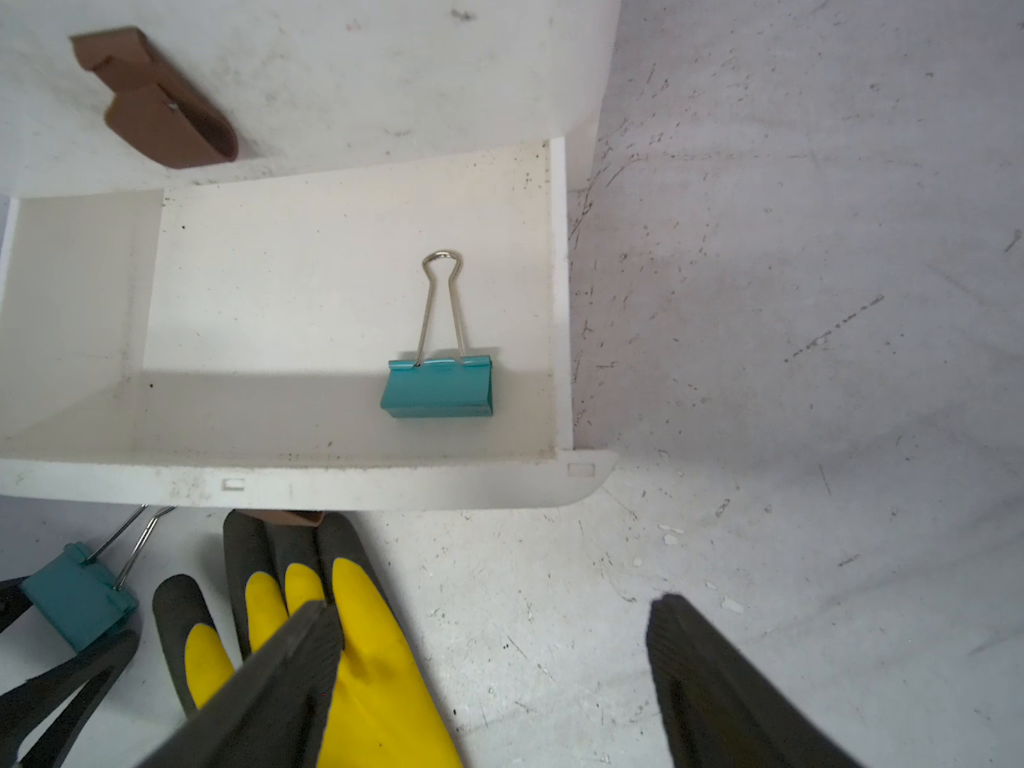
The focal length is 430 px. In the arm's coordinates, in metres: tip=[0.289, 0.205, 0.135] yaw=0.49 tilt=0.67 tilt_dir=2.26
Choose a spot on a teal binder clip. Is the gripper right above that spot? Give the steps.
Teal binder clip: pixel (434, 388)
Where the gripper would land: (527, 534)
Offset right in the picture ≈ -0.043 m
Offset up in the picture ≈ 0.065 m
Picture right, in the arm's axes = (cos(yaw), sin(yaw)) = (cos(0.49), sin(0.49)) = (0.882, 0.471)
Picture up, in the arm's axes = (-sin(yaw), cos(yaw)) = (-0.471, 0.882)
Move = offset right × picture right + offset up × picture up = -0.043 × (0.882, 0.471) + 0.065 × (-0.471, 0.882) = (-0.069, 0.037) m
New position = tip + move = (0.289, 0.205) + (-0.069, 0.037) = (0.220, 0.242) m
Length of the move = √((-0.069)² + 0.037²) = 0.078 m
Lined up (within 0.02 m)? 0.078 ≥ 0.02, so no
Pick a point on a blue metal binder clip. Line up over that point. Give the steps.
Blue metal binder clip: pixel (84, 601)
Where the gripper would land: (527, 534)
Offset right in the picture ≈ -0.235 m
Offset up in the picture ≈ -0.038 m
Picture right, in the arm's axes = (cos(yaw), sin(yaw)) = (cos(0.49), sin(0.49)) = (0.882, 0.471)
Picture up, in the arm's axes = (-sin(yaw), cos(yaw)) = (-0.471, 0.882)
Move = offset right × picture right + offset up × picture up = -0.235 × (0.882, 0.471) + (-0.038) × (-0.471, 0.882) = (-0.189, -0.144) m
New position = tip + move = (0.289, 0.205) + (-0.189, -0.144) = (0.100, 0.061) m
Length of the move = √((-0.189)² + (-0.144)²) = 0.238 m
Lined up before moving (within 0.02 m)? 0.238 ≥ 0.02, so no
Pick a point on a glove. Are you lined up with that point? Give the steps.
Glove: pixel (293, 566)
Where the gripper would land: (527, 534)
Offset right in the picture ≈ -0.106 m
Offset up in the picture ≈ -0.012 m
Picture right, in the arm's axes = (cos(yaw), sin(yaw)) = (cos(0.49), sin(0.49)) = (0.882, 0.471)
Picture up, in the arm's axes = (-sin(yaw), cos(yaw)) = (-0.471, 0.882)
Move = offset right × picture right + offset up × picture up = -0.106 × (0.882, 0.471) + (-0.012) × (-0.471, 0.882) = (-0.088, -0.061) m
New position = tip + move = (0.289, 0.205) + (-0.088, -0.061) = (0.201, 0.144) m
Length of the move = √((-0.088)² + (-0.061)²) = 0.107 m
Lined up (within 0.02 m)? 0.107 ≥ 0.02, so no
